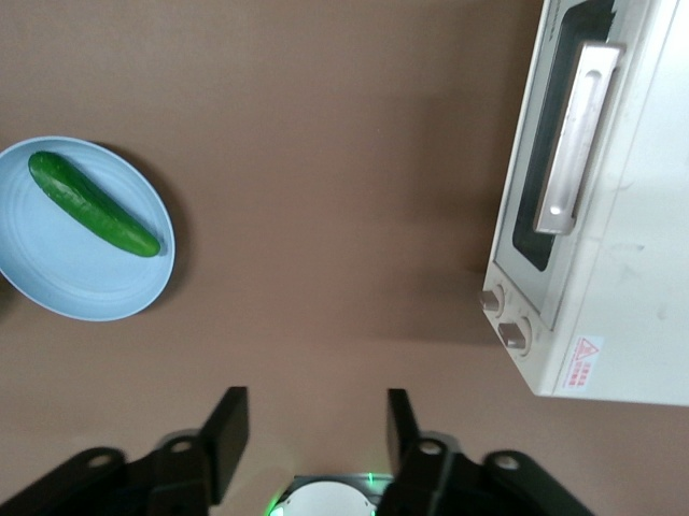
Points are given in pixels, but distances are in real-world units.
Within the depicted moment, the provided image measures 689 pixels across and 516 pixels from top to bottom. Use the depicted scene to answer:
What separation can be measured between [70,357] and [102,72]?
1.257ft

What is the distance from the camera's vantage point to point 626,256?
0.305 m

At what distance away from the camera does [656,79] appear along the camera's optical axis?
263 mm

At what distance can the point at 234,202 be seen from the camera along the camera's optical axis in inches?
19.57

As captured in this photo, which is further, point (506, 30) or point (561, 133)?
point (506, 30)

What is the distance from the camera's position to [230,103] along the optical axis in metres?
0.458

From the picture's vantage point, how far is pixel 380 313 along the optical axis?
21.72 inches

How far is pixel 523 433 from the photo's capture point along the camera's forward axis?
627 mm

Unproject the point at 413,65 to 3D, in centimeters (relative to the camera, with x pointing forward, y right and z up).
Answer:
(44.8, 7.0, 21.0)

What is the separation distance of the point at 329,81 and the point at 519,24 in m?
0.210

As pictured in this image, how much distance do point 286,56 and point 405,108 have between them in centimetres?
14.0

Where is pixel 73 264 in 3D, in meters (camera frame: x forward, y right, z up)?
(0.520, -0.348, -0.008)

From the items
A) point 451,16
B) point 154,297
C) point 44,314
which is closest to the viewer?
point 451,16

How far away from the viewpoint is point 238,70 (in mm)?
447

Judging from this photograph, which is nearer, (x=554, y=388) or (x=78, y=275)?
(x=554, y=388)

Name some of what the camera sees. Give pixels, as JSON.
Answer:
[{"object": "oven door", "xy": [526, 228]}]

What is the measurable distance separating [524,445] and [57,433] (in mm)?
712

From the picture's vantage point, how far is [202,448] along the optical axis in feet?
0.345
